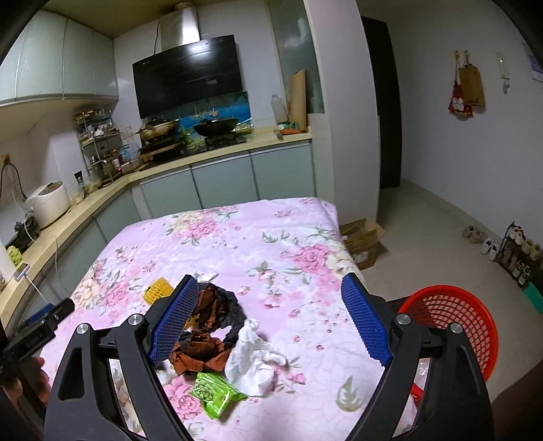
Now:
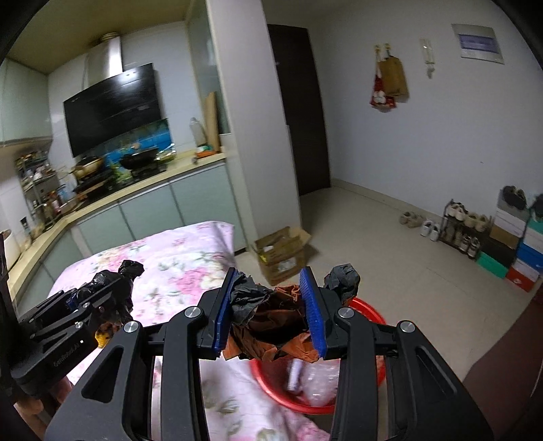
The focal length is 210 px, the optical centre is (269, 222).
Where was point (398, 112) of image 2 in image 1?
[474, 122]
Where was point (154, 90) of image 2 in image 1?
[236, 62]
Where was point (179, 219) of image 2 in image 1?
[254, 194]
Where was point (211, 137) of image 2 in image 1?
[297, 116]
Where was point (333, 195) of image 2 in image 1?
[401, 196]
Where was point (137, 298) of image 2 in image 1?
[237, 272]
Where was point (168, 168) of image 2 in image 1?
[248, 140]
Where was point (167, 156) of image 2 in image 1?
[243, 129]
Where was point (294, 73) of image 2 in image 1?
[374, 65]
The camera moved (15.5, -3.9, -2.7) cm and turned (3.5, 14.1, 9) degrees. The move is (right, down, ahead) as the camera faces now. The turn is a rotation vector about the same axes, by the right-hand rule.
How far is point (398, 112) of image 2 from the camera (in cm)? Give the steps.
In image 1: (474, 122)
Lens distortion: too large to triangulate
Estimated depth ≈ 134.8 cm
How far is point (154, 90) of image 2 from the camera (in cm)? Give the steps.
In image 1: (236, 62)
Lens distortion: too large to triangulate
Estimated depth ≈ 119.7 cm
